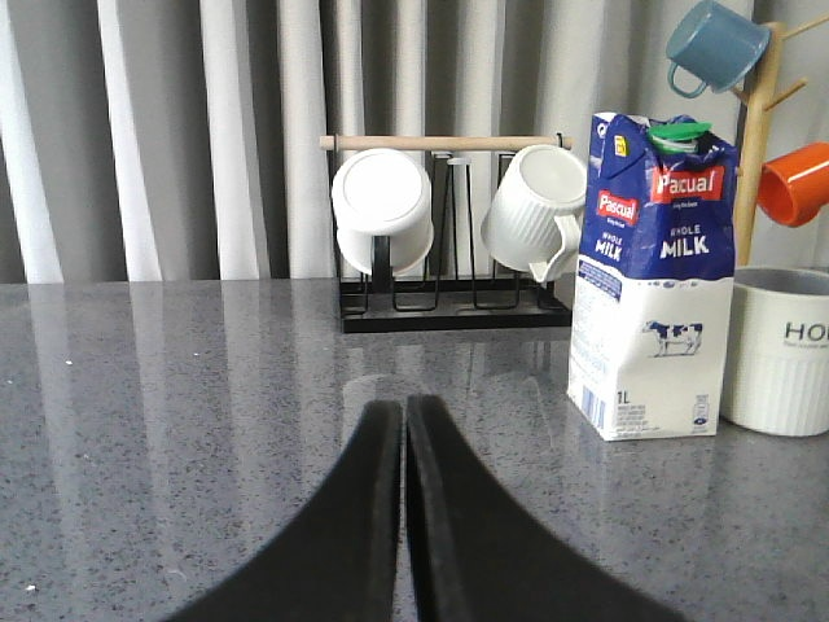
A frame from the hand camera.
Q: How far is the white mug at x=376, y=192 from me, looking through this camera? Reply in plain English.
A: In camera coordinates, the white mug at x=376, y=192 has a depth of 53.8 cm.
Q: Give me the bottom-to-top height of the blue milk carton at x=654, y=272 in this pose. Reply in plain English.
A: The blue milk carton at x=654, y=272 stands 18.7 cm high.
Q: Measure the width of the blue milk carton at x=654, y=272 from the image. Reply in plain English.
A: For the blue milk carton at x=654, y=272, the width is 9.6 cm.
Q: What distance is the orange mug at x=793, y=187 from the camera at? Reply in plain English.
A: The orange mug at x=793, y=187 sits 65.3 cm from the camera.
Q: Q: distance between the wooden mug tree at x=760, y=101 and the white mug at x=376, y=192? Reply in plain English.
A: The distance of the wooden mug tree at x=760, y=101 from the white mug at x=376, y=192 is about 41.8 cm.
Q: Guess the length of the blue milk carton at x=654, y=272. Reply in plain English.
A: In real life, the blue milk carton at x=654, y=272 is about 17.3 cm long.
